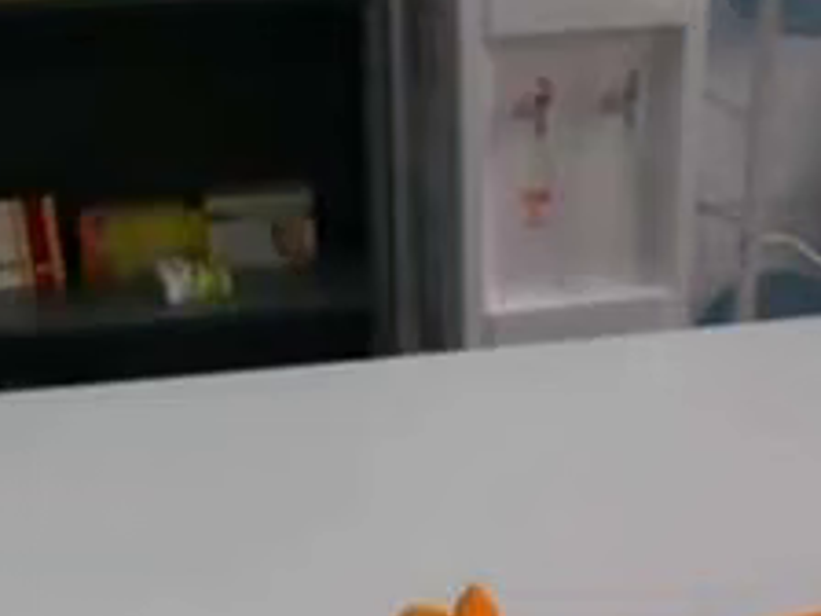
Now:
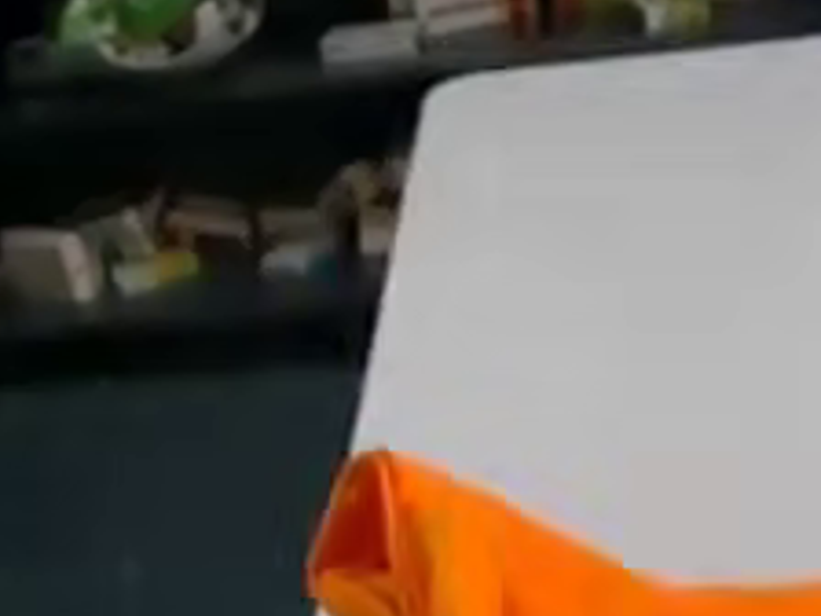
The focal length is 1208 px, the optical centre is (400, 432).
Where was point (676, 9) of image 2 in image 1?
[199, 279]
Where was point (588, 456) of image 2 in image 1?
out of view
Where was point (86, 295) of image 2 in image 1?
out of view
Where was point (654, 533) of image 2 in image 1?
out of view
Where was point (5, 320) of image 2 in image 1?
out of view
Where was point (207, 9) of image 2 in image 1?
out of view
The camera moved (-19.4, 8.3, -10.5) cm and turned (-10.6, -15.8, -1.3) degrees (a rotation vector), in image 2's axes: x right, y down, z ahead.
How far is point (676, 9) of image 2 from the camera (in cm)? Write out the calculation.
Same point in image 1: (199, 279)
Lens distortion: small
With the camera's turn undone = (199, 279) rotated by (10.6, 15.8, 1.3) degrees = (540, 43)
Shift in x = 540 - 676 = -136 px
Pixels from centre = 540 - 400 = 140 px
Depth = (focal length · move right - pixels from centre · move ahead) / shift = (1208 · (-19.4) - 140 · (-10.5)) / (-136) = (-23435.2 - (-1470)) / (-136) = -21965.2 / (-136) = 161.5 cm
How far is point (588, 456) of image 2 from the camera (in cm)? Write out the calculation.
Same point in image 1: out of view, so can't triangulate
Depth ≈ 35.0 cm
